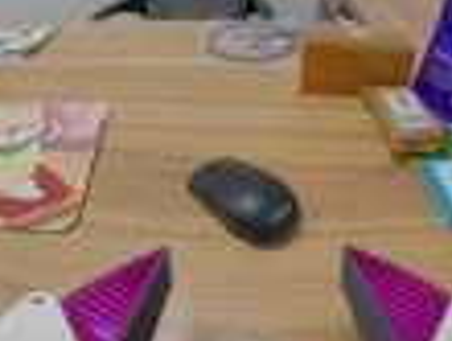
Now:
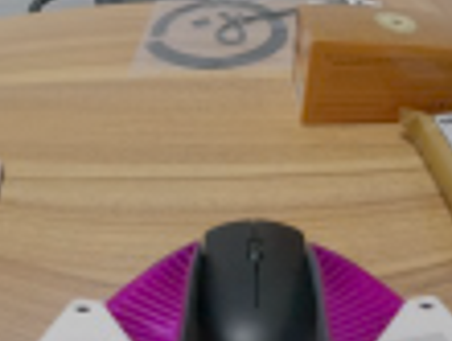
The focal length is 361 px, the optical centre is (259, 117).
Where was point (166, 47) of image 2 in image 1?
[216, 49]
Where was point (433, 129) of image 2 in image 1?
[377, 94]
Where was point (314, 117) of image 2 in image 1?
[307, 88]
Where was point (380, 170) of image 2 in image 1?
[344, 118]
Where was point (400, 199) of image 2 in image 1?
[354, 132]
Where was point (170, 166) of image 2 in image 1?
[220, 108]
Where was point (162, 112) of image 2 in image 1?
[215, 83]
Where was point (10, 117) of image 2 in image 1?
[111, 81]
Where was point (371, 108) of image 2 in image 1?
[343, 85]
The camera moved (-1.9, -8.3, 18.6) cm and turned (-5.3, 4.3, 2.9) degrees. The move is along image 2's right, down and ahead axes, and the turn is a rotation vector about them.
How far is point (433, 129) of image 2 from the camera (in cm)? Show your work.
In image 1: (377, 94)
Lens distortion: too large to triangulate
Depth by eye ≈ 24.7 cm
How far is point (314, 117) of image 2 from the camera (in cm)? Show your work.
In image 1: (307, 88)
Lens distortion: small
With the camera's turn undone = (307, 88) rotated by (5.3, -4.3, -2.9) degrees = (278, 53)
Parallax in y = 53 − 117 = -64 px
Pixels from centre = 53 − 117 = -64 px
Depth = (focal length × move down − pixels from centre × move ahead) ÷ parallax = (361 × (-8.3) − (-64) × 18.6) ÷ (-64) = (-2996.3 − (-1190.4)) ÷ (-64) = -1805.9 ÷ (-64) = 28.2 cm
